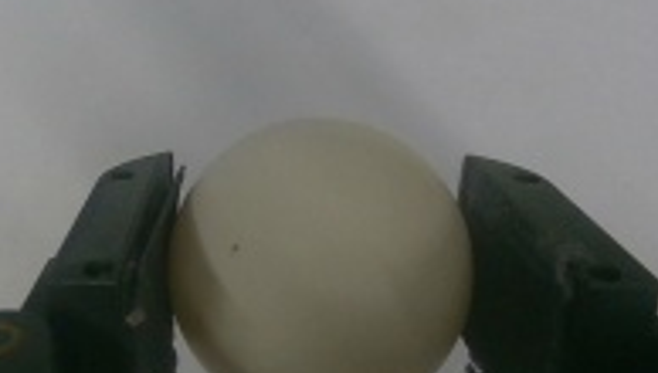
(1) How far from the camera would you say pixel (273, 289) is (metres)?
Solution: 0.080 metres
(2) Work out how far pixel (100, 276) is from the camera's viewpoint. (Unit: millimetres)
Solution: 72 millimetres
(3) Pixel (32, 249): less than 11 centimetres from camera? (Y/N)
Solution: N
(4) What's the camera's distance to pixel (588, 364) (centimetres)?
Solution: 7.6 centimetres
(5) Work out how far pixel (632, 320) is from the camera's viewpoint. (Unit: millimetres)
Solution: 75 millimetres
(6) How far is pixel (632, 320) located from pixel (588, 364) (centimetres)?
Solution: 0.6 centimetres
